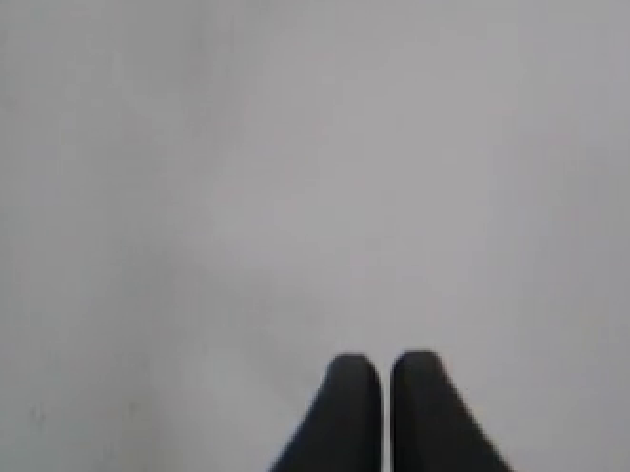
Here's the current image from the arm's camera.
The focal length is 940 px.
Distance of the surface at (92,18) from the lens?
a) 31 inches
b) 63 inches
c) 15 inches
d) 129 inches
a)
Estimate the true distance between the surface at (564,96) and the surface at (408,335).
a) 2 inches
b) 19 inches
c) 4 inches
d) 9 inches
d)
Depth of the surface at (408,335) from the viewer?
a) 30 inches
b) 19 inches
a)
The surface at (385,99) is how far from the camera?
a) 42 inches
b) 14 inches
c) 20 inches
d) 29 inches
d)
What depth would a depth sensor at the camera report for the surface at (364,284)?
a) 30 inches
b) 17 inches
a)
